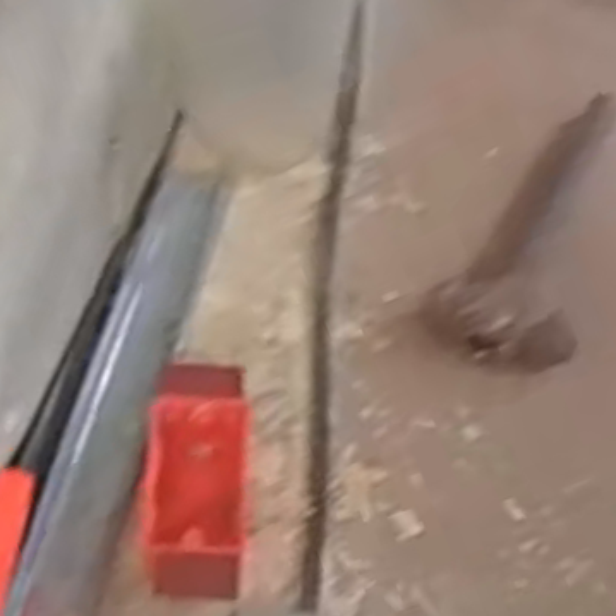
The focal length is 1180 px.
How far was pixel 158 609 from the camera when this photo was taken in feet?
2.130

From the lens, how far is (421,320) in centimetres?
79.9

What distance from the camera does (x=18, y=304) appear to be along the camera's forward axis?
0.631 meters

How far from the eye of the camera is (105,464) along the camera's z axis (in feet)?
2.333

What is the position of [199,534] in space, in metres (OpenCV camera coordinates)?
(-0.060, 0.125, 0.640)

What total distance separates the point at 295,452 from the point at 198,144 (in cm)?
29.1

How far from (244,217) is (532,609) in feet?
1.152

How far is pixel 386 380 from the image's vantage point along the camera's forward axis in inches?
30.24

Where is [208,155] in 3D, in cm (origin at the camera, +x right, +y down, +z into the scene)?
(-7.6, -11.2, 90.5)

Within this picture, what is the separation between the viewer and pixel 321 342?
0.786m

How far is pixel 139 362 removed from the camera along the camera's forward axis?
760 millimetres

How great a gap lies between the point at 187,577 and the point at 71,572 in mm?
92

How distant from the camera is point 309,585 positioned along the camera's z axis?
26.19 inches

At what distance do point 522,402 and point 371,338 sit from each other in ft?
0.347

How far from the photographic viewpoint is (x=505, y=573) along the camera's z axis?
683mm

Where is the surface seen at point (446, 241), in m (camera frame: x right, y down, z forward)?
(0.096, -0.045, 0.858)
